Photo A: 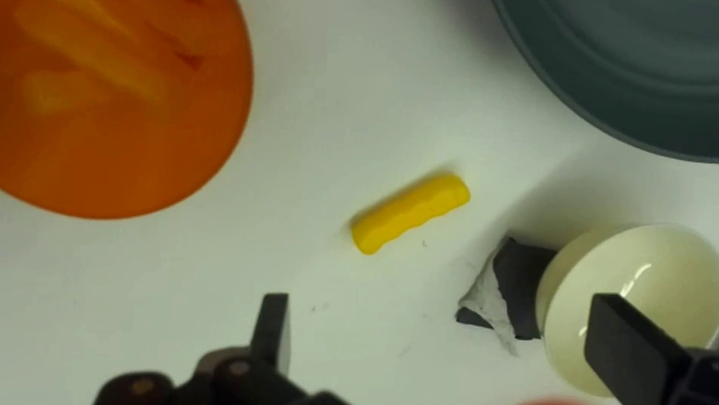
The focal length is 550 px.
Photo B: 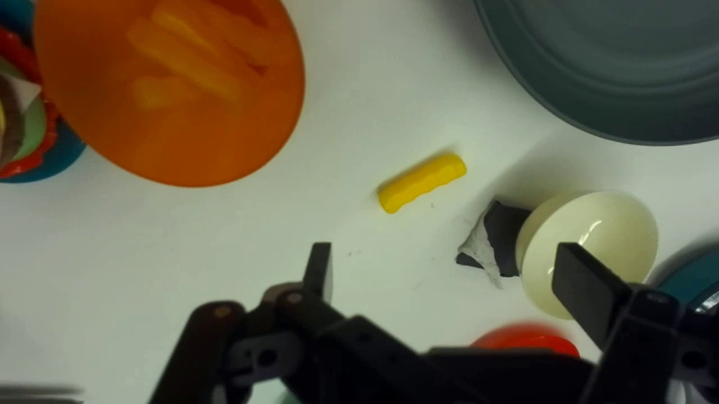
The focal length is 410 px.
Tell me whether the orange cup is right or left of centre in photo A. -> left
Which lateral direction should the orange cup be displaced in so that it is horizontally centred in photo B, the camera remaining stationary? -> right
